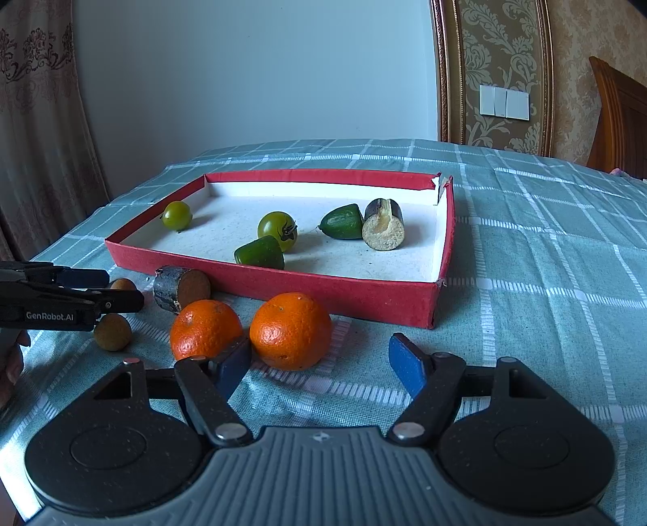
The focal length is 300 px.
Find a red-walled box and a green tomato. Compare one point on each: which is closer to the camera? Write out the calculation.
Red-walled box: at (354, 280), depth ≈ 16.7 cm
Green tomato: at (277, 225), depth ≈ 24.3 cm
Depths: 16.7 < 24.3
Closer to the camera: red-walled box
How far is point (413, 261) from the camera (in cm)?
23.0
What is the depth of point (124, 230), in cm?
28.3
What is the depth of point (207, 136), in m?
0.882
